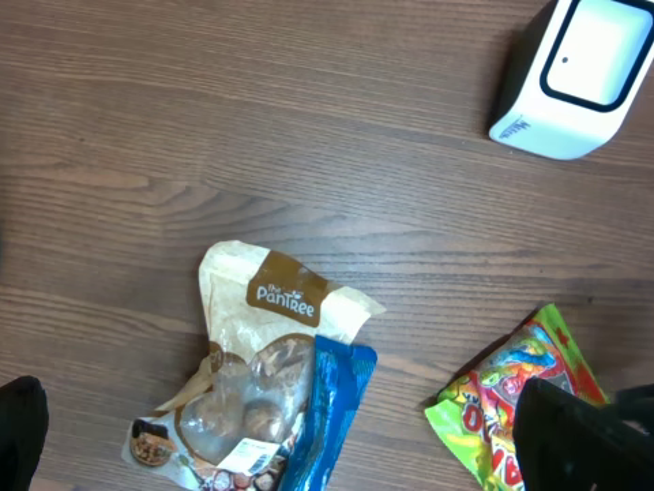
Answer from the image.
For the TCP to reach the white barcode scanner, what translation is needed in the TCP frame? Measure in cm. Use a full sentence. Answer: Head 25.2 centimetres to the right, 6.0 centimetres up and 31.7 centimetres forward.
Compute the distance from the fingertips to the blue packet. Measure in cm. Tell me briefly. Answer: Estimated at 29.6 centimetres.
